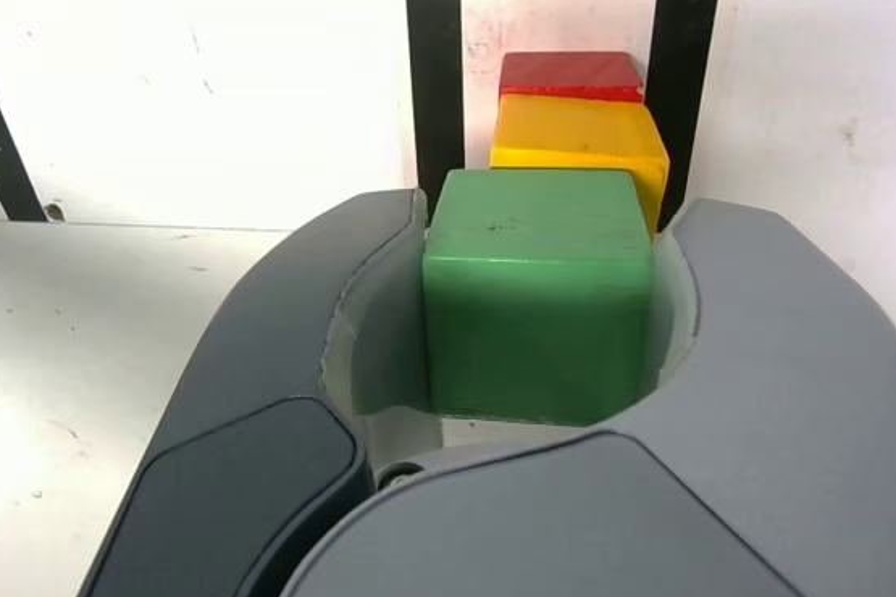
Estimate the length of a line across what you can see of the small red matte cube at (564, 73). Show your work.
Physical size ≈ 4.0 cm
Edges: (503, 71), (640, 77)
Size in the image = √((640 − 503)² + (77 − 71)²) = 137 px
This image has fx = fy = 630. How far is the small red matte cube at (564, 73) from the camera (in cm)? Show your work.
Distance from the camera = focal length × physical size ÷ size in the image = 630 × 4.0 ÷ 137 = 18.4 cm
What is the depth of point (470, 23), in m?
0.208
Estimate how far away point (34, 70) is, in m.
0.241
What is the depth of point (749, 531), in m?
0.053
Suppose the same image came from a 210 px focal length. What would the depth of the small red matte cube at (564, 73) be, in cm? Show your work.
Distance from the camera = focal length × physical size ÷ size in the image = 210 × 4.0 ÷ 137 = 6.1 cm
